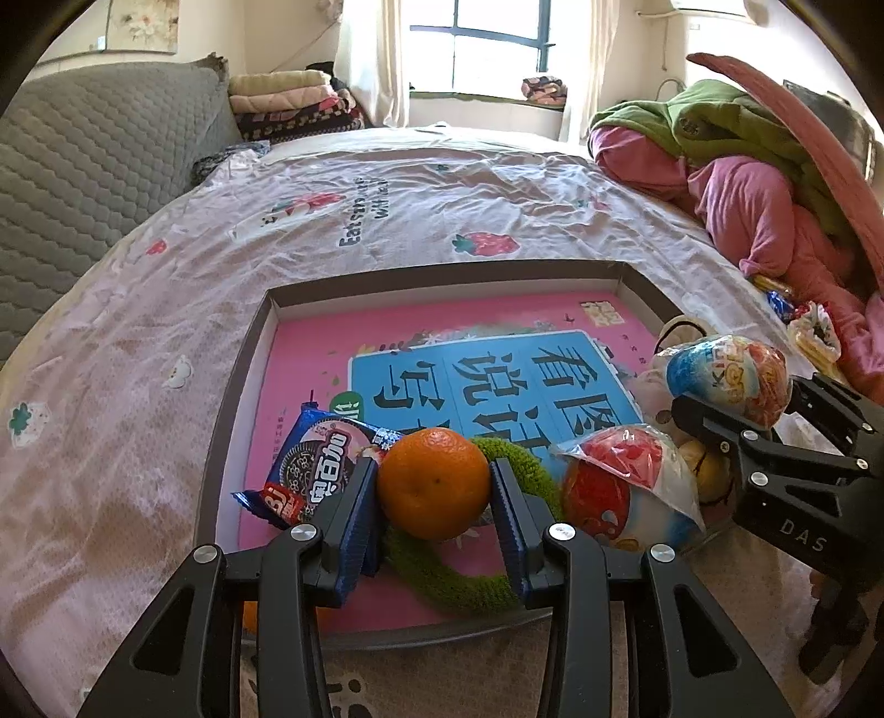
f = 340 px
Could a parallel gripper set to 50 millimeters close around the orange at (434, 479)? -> yes
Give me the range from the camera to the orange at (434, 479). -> approximately 103 millimeters
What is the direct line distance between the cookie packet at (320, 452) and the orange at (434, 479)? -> approximately 60 millimeters
